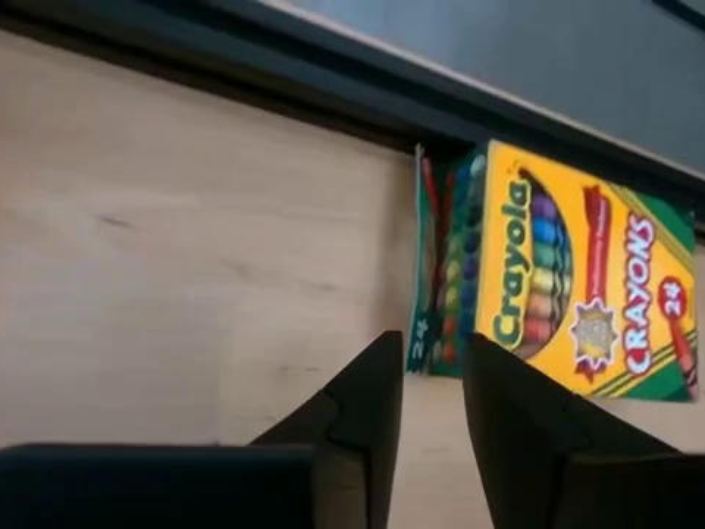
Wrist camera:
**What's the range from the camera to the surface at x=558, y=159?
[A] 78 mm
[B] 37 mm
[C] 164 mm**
C

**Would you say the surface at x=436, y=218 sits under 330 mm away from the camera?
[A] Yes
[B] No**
A

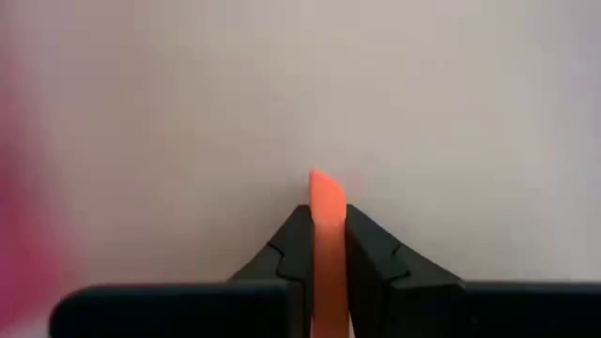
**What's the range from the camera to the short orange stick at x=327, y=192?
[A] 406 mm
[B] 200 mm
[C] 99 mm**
C

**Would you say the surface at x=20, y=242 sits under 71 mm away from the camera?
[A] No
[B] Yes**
A

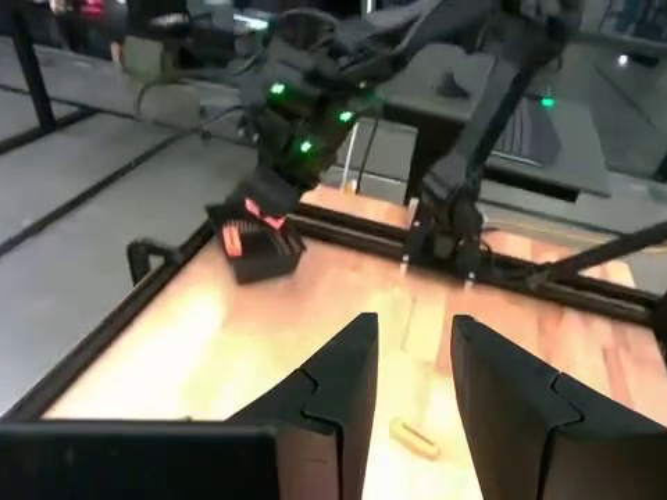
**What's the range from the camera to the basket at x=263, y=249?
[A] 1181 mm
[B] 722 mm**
B

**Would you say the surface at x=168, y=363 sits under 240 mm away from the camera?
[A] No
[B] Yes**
A

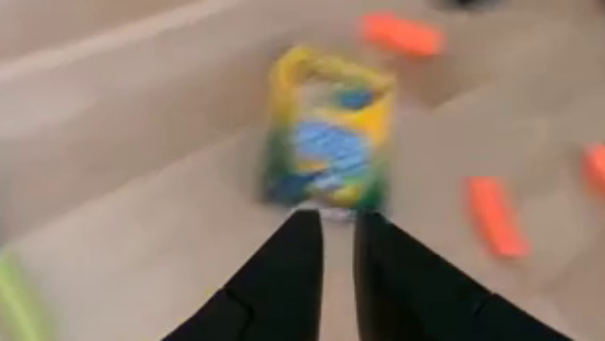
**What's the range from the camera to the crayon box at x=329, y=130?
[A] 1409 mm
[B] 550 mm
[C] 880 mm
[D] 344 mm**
D

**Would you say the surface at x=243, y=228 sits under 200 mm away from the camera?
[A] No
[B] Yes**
A

